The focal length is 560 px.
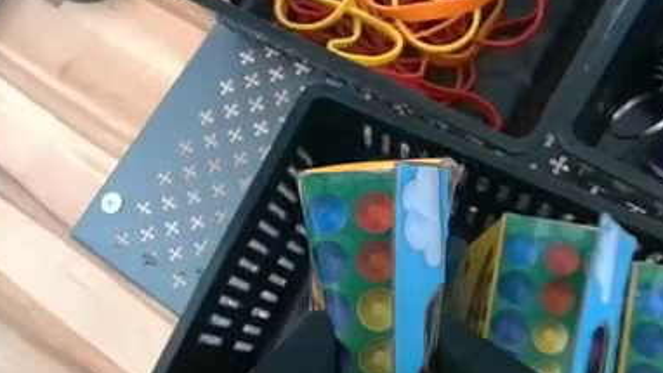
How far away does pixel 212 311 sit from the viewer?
0.571 ft

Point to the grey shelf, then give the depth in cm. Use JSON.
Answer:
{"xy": [193, 148], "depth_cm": 24.4}

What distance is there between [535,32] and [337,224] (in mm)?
172

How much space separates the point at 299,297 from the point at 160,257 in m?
0.063

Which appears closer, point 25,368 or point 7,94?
point 25,368

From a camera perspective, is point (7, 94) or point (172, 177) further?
point (7, 94)

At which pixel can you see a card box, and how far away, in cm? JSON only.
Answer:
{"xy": [382, 304], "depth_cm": 8.6}

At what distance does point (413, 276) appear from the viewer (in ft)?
0.275

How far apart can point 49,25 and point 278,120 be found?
0.996 ft

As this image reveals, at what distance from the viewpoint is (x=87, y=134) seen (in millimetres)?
417

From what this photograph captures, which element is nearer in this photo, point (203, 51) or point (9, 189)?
point (203, 51)

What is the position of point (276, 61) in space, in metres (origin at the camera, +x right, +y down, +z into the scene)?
(-0.023, -0.053, 0.248)

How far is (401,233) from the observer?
8.4cm

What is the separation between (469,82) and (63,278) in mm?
311

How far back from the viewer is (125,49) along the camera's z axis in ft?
1.414

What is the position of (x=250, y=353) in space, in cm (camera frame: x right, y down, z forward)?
(-2.9, 6.0, 19.8)

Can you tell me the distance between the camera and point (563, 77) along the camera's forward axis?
0.169 metres

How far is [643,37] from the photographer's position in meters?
0.196

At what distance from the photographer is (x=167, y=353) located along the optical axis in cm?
16.8

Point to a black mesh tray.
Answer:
(240,276)
